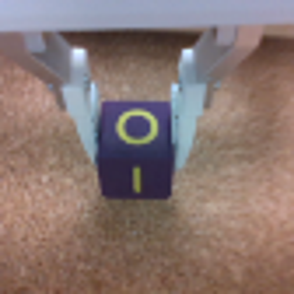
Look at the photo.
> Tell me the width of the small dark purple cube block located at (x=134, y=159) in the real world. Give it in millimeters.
34 millimeters
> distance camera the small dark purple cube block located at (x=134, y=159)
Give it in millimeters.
177 millimeters
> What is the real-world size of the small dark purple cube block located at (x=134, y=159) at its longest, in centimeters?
5.0 centimeters
